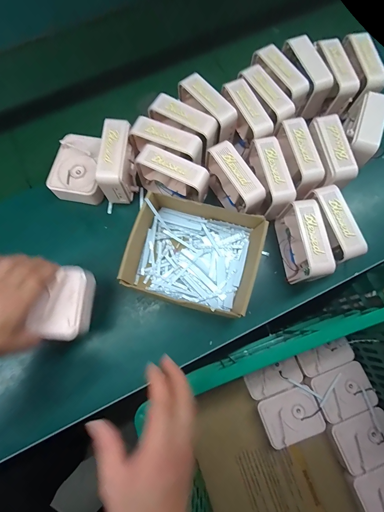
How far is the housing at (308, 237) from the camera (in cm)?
46.2
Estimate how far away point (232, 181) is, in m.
0.462
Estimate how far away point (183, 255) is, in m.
0.438
